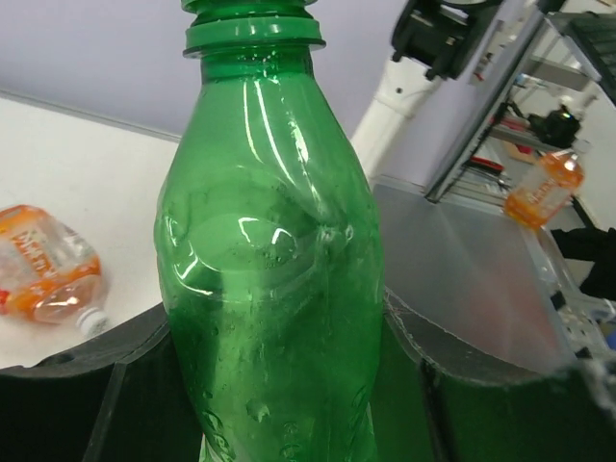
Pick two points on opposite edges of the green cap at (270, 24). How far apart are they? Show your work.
Physical span ~ 2.7 cm
Edge pixels: (189, 28), (317, 23)
Apparent span = sqrt((317 - 189)**2 + (28 - 23)**2) = 128 px
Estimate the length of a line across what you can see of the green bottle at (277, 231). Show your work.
Physical span ~ 4.9 cm
Edge pixels: (155, 231), (377, 231)
Apparent span = 377 - 155 = 222 px
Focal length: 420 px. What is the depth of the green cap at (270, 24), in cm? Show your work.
Distance = focal length * physical span / apparent span = 420 * 2.7 / 128 = 8.9 cm
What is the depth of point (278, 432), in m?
0.089
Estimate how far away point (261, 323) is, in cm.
8.3
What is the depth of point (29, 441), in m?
0.031
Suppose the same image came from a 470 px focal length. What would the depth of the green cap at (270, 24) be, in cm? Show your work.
Distance = focal length * physical span / apparent span = 470 * 2.7 / 128 = 9.9 cm
